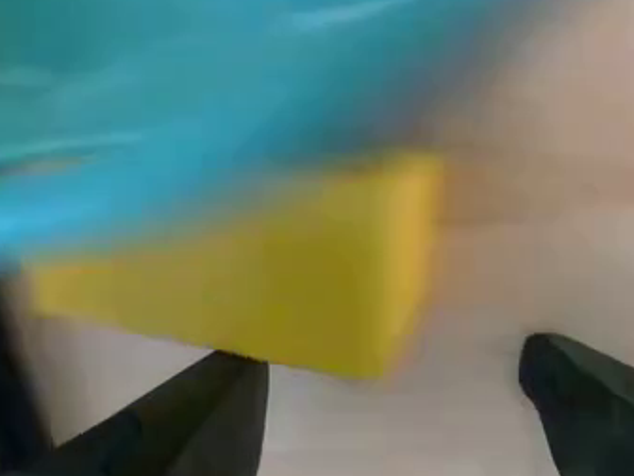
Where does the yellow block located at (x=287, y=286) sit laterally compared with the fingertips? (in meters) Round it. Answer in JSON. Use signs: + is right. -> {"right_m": -0.02}
